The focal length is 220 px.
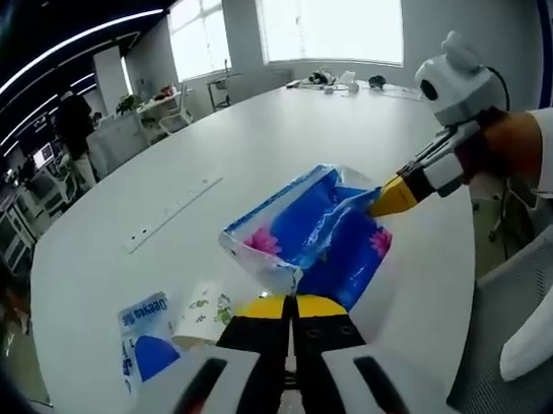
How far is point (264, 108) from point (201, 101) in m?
3.14

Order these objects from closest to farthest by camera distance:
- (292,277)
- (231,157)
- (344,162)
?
1. (292,277)
2. (344,162)
3. (231,157)

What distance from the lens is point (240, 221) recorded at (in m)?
0.15

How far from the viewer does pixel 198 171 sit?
57.3 centimetres

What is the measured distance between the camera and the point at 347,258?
0.15 m

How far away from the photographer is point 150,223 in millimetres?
430

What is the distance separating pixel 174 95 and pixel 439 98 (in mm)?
3558

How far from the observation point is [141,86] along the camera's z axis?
437.6 cm

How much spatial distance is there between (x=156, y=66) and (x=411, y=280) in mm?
5849

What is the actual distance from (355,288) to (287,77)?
9.211 ft

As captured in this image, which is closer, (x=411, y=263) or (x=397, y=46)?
(x=411, y=263)

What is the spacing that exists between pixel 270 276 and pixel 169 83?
530.7cm

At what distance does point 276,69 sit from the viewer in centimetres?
237.7

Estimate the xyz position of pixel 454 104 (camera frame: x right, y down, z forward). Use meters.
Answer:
(0.153, -0.089, 0.121)

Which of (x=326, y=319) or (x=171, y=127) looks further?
(x=171, y=127)

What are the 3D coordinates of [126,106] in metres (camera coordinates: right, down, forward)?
(-2.444, -1.567, 2.516)

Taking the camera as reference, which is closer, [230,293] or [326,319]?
[326,319]

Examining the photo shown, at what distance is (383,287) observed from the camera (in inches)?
9.89

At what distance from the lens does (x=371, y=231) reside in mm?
162

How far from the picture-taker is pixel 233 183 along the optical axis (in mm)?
499

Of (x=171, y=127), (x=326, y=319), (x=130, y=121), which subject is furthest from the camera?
(x=171, y=127)

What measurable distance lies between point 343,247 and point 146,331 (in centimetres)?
29.1

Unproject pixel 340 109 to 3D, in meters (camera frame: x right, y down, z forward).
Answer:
(0.280, -0.435, 0.850)
